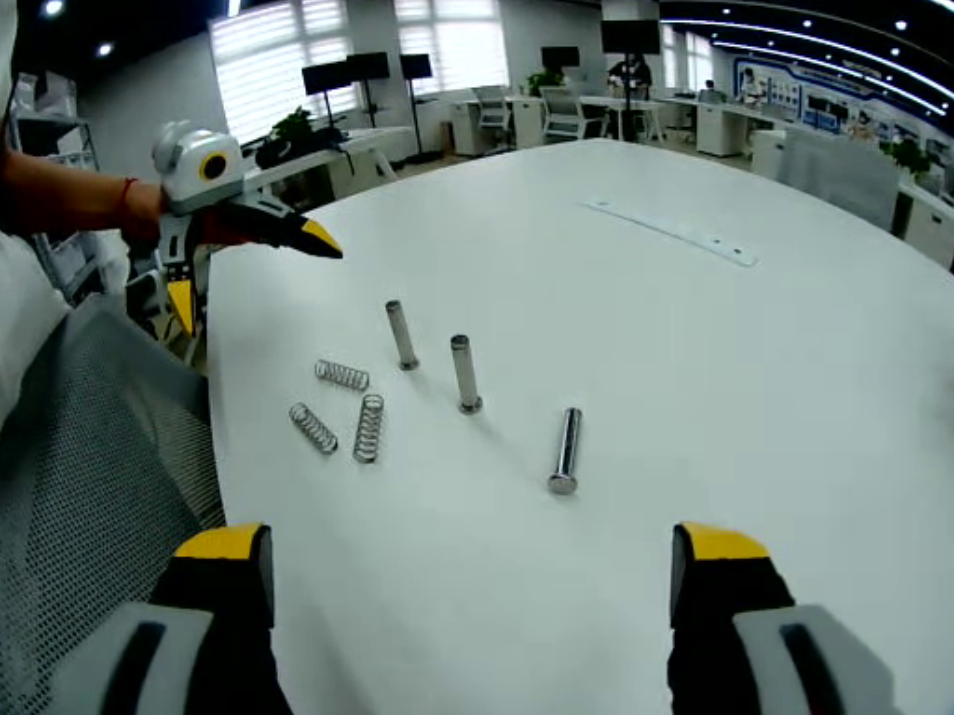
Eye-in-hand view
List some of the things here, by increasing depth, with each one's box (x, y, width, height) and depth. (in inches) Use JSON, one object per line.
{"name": "metal pin", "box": [548, 408, 33, 87], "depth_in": 8.2}
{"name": "metal spring", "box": [352, 393, 32, 71], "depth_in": 9.8}
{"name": "metal spring", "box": [289, 402, 48, 52], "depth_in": 10.4}
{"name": "metal pin", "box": [451, 335, 32, 80], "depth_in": 10.6}
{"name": "metal pin", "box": [386, 300, 33, 71], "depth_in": 11.3}
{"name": "metal spring", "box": [315, 359, 54, 32], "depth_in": 12.1}
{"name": "white plastic strip", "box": [581, 199, 177, 69], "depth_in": 17.5}
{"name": "black monitor", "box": [600, 20, 61, 34], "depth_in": 100.4}
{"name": "white office chair", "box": [540, 88, 67, 52], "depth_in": 127.0}
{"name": "black monitor", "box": [302, 61, 52, 34], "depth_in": 130.5}
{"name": "green potted plant", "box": [527, 69, 38, 28], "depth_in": 136.2}
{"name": "white cabinet", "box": [512, 99, 32, 50], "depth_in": 136.7}
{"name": "black monitor", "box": [347, 52, 42, 30], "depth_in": 140.3}
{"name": "black monitor", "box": [401, 54, 31, 26], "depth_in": 151.9}
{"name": "white cabinet", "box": [697, 104, 48, 52], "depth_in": 153.5}
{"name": "white office chair", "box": [473, 86, 39, 69], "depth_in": 154.9}
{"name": "black monitor", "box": [540, 47, 41, 24], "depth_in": 180.2}

